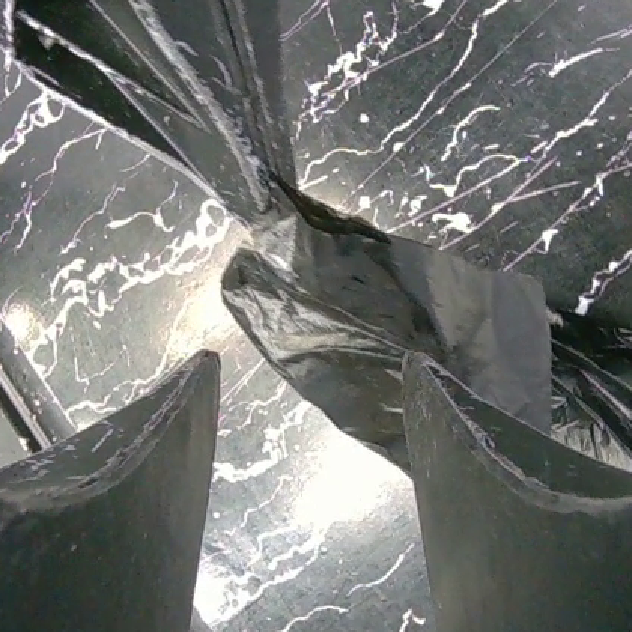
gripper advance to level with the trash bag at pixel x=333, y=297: 1.6 centimetres
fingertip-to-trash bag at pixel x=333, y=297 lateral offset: Right: 0.5 centimetres
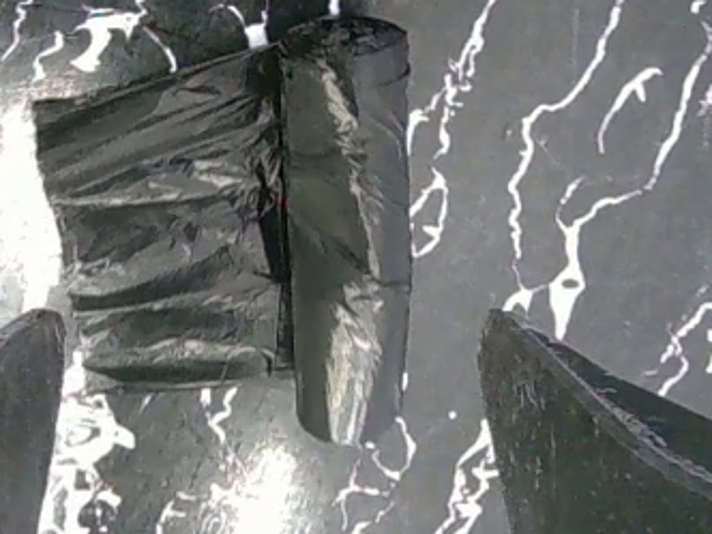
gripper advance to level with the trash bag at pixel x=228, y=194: 7.6 centimetres
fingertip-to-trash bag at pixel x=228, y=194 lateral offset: Left: 1.4 centimetres
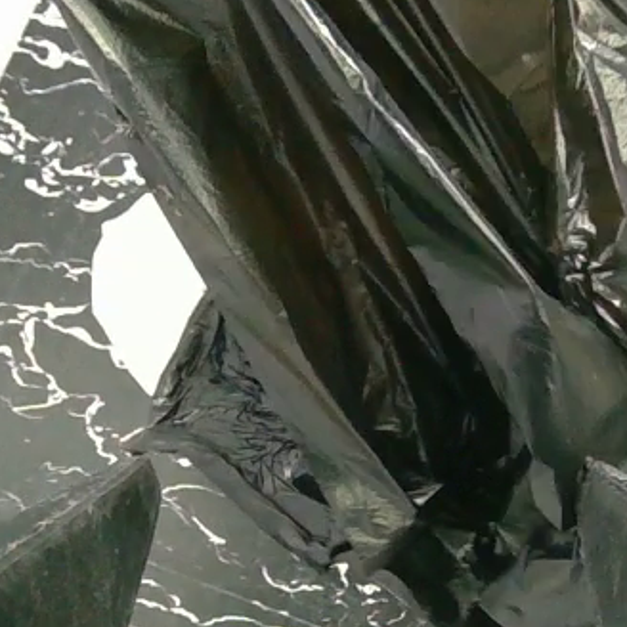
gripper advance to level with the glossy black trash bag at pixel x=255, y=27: 6.4 centimetres
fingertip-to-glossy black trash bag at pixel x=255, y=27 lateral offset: Left: 2.1 centimetres
